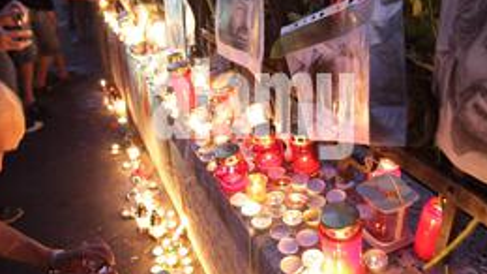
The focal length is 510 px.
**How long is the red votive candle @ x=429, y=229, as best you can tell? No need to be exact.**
4 in

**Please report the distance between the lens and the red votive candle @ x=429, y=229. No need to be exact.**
37 in

